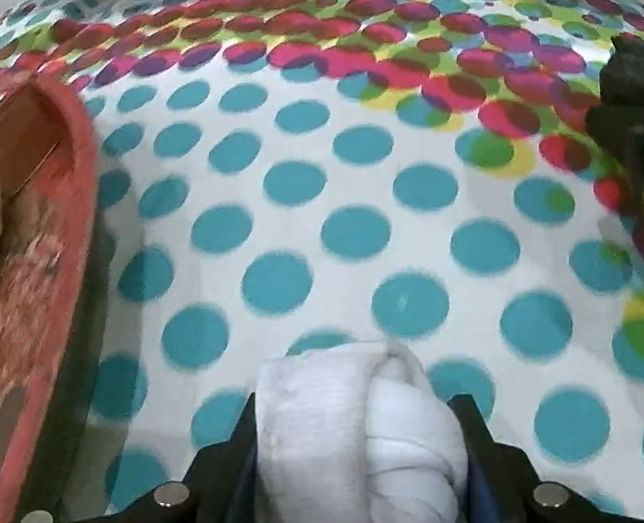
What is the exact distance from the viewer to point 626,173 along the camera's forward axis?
16.3cm

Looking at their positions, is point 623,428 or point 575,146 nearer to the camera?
point 623,428

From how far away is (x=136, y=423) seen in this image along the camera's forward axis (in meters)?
0.135

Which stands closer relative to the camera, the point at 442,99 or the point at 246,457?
the point at 246,457

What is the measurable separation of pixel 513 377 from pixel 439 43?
7.06 inches

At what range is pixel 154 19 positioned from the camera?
293 millimetres

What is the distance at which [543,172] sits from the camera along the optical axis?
6.61 inches

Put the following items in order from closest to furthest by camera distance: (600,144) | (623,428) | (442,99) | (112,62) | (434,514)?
1. (434,514)
2. (623,428)
3. (600,144)
4. (442,99)
5. (112,62)

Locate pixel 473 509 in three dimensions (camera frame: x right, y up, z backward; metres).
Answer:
(0.030, -0.050, -0.081)

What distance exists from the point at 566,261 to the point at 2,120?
0.254 meters

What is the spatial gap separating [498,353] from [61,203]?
0.195 m

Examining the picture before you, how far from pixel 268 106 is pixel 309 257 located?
90 millimetres

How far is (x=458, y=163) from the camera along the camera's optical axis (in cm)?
17.6

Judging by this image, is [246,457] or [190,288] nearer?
[246,457]

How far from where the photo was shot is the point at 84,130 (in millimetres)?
161

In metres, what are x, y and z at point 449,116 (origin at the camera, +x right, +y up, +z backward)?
(0.055, 0.064, -0.192)

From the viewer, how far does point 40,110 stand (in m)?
0.202

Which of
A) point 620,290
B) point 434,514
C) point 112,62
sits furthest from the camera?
point 112,62

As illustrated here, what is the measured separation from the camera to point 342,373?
0.090m

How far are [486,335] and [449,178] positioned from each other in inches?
2.60

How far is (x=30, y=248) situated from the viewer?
18.4 centimetres

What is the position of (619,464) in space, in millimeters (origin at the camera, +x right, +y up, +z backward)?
(85, -58, -105)

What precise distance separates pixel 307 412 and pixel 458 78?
0.591ft
